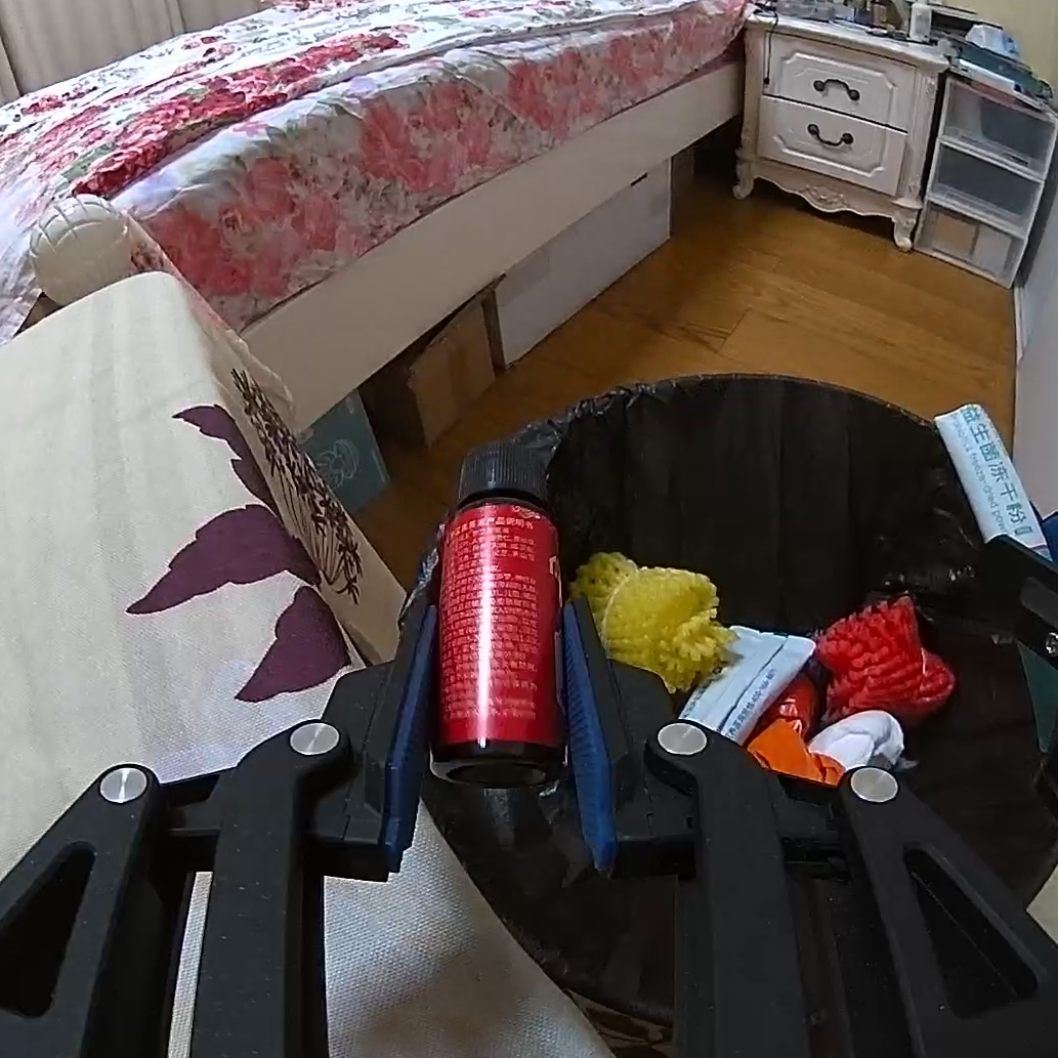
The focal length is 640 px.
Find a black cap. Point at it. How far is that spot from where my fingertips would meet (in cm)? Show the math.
Where the fingertips would meet: at (501, 630), depth ≈ 13.1 cm
Black cap: at (504, 471), depth ≈ 12.9 cm
Ahead = object depth - fingertip depth = 12.9 - 13.1 = -0.2 cm
Right of the fingertips ≈ 0.1 cm
Down from the fingertips ≈ -3.3 cm
Straight-line distance = √(ahead² + right² + down²) = √((-0.2)² + 0.1² + (-3.3)²) = 3.3 cm
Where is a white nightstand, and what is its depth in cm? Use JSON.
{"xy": [839, 101], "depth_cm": 123.8}
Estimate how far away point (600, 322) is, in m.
1.261
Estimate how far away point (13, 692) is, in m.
0.127
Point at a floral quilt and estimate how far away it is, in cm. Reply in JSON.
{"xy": [337, 112], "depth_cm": 59.8}
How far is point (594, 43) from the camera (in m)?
0.868
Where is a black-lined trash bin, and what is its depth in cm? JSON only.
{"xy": [767, 439], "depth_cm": 27.9}
